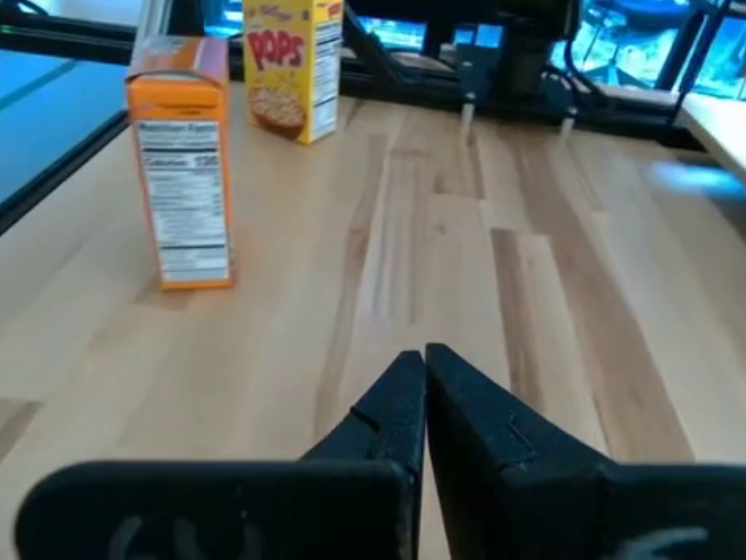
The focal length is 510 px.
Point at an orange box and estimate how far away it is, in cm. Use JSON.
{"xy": [176, 79], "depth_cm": 22.7}
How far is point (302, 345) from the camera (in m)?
0.276
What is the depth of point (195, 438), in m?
0.226
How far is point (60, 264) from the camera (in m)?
0.304
